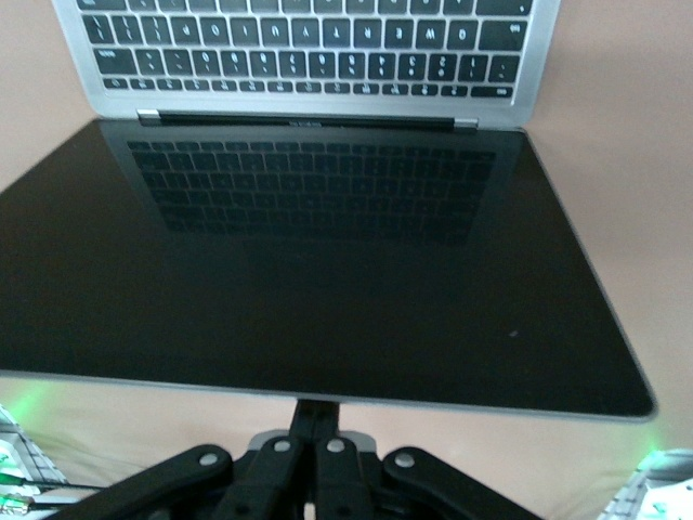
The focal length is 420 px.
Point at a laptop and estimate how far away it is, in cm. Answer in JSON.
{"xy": [306, 206], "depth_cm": 21.6}
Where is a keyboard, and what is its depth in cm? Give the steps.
Location: (439, 49)
Edges: (91, 52), (522, 52)
Span in pixels = 522 − 91 = 431 px
Real span ≈ 27.2 cm
Distance = focal length × real span / span in pixels = 420 × 27.2 / 431 = 26.5 cm
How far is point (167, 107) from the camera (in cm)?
28.7
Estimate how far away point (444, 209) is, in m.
0.214
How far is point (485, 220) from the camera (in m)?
0.207
